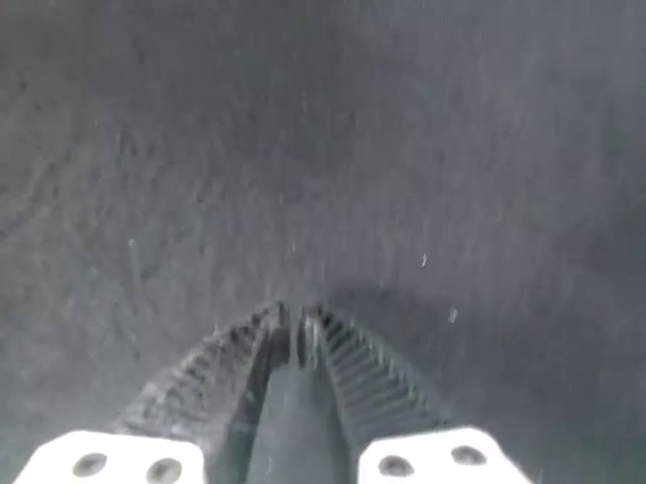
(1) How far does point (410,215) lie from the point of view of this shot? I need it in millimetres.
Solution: Approximately 148 mm
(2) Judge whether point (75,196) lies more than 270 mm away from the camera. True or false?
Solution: False
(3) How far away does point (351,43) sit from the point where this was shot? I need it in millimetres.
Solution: Approximately 155 mm
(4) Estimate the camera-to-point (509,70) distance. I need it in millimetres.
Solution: Approximately 153 mm
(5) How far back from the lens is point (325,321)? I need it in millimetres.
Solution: Approximately 118 mm
